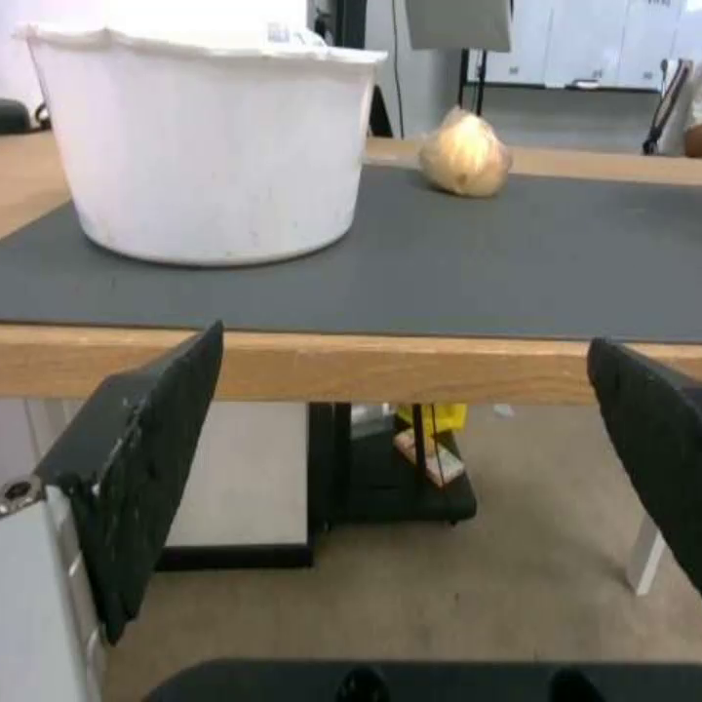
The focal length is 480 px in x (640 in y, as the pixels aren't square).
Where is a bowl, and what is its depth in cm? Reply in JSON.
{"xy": [208, 146], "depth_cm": 26.3}
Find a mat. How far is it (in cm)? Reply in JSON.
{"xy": [485, 263], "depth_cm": 34.6}
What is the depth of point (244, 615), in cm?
103.7
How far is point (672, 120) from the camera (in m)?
2.026
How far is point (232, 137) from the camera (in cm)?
26.4
